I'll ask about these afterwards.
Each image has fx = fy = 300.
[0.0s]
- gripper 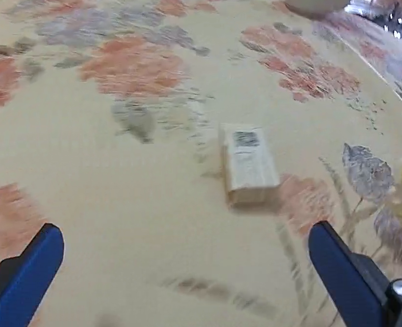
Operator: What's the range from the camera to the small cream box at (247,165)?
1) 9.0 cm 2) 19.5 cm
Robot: 2
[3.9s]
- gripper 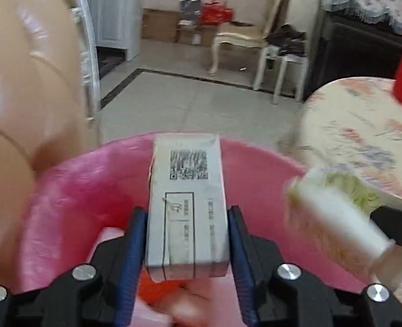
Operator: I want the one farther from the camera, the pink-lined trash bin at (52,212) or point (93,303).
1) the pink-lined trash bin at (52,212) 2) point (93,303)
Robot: 1
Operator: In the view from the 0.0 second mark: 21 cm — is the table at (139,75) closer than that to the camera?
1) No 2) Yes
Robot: 1
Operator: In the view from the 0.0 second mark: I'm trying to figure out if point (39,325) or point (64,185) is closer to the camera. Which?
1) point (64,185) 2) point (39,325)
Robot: 2
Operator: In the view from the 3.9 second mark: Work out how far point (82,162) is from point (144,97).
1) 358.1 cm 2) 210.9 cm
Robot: 2
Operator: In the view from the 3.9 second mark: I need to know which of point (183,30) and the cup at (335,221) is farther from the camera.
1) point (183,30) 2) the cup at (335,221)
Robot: 1
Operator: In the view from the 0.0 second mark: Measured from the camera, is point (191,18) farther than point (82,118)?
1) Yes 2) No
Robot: 1
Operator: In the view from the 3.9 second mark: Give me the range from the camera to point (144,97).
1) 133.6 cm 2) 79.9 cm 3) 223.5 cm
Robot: 3
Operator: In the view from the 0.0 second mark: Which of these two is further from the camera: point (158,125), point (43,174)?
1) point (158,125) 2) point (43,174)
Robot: 1
